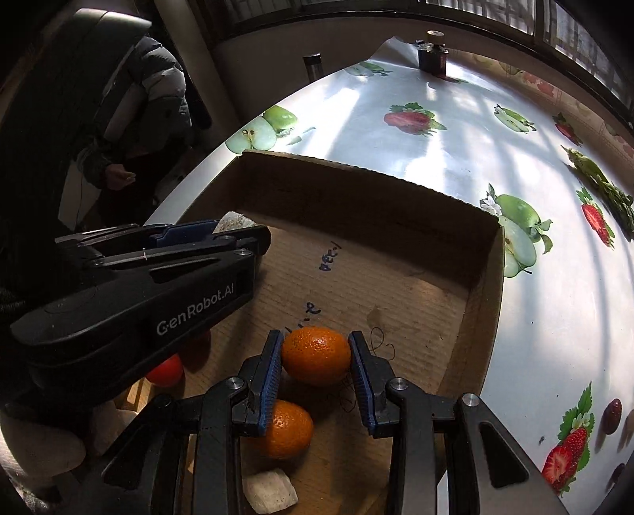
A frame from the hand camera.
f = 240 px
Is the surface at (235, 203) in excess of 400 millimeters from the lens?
no
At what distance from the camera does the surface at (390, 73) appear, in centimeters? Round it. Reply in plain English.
The range from the camera to the surface at (390, 73) is 31 centimeters.
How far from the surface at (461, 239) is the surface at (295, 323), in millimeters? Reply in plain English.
The real-world distance between the surface at (295, 323) and the surface at (461, 239) is approximately 117 millimeters.
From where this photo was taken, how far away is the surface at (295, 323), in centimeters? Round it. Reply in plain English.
From the viewpoint of this photo, the surface at (295, 323) is 14 centimeters away.
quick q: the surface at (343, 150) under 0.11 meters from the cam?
no
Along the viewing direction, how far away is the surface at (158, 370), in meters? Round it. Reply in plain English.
The camera sees the surface at (158, 370) at a depth of 0.12 meters.
